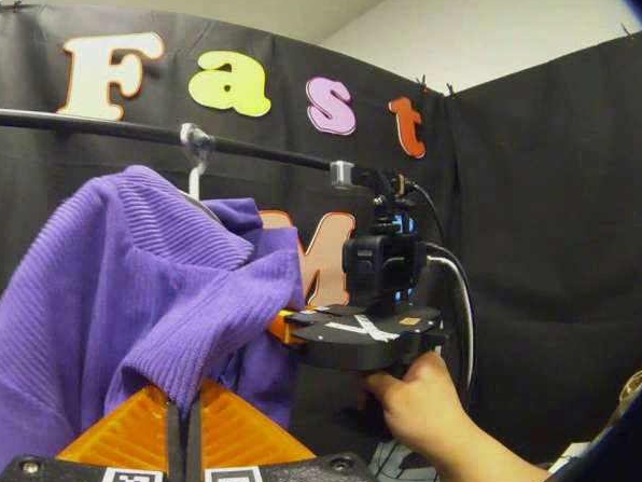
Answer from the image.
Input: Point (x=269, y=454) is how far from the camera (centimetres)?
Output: 8.9
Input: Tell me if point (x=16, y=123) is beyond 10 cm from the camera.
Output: yes
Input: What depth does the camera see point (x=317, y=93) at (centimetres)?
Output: 94.3
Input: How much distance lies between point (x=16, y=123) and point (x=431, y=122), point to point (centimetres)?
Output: 130.4
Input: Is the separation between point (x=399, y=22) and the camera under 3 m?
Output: yes
